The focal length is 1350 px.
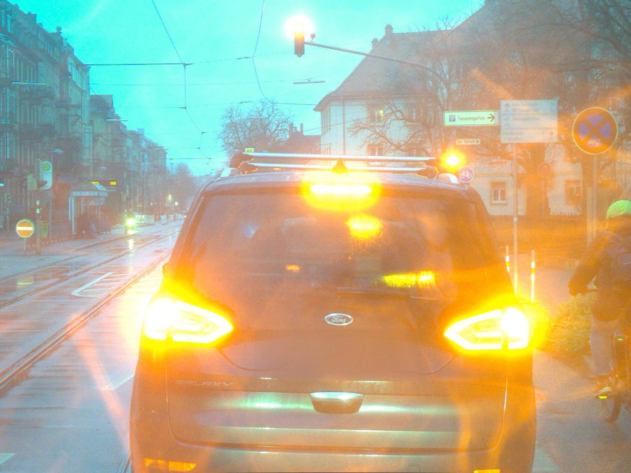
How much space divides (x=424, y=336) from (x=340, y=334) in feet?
1.14

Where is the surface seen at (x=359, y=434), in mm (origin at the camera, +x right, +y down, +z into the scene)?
(181, 805, 5516)

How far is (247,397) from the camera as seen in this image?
548 centimetres

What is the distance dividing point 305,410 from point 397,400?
38 centimetres

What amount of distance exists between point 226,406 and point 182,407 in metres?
0.22

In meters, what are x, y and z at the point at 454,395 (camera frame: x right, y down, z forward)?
(0.57, 0.65, 5.51)

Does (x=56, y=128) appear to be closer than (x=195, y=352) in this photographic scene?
No

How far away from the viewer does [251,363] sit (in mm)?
5601

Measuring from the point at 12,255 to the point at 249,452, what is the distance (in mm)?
42850

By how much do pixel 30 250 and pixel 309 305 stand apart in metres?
42.8

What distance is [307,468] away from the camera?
544 cm

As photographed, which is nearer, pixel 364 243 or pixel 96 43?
pixel 364 243

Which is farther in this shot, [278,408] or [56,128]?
[56,128]

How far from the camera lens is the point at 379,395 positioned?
5519 mm

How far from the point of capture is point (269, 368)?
5524mm

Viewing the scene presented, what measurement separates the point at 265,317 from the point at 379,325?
0.47 metres

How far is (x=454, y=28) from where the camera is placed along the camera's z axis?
35.5 metres

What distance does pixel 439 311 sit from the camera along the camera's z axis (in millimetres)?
5509

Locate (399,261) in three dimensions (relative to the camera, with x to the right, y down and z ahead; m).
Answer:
(0.35, 0.10, 5.57)

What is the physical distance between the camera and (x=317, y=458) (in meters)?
5.53

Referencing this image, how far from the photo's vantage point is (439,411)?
5485 mm
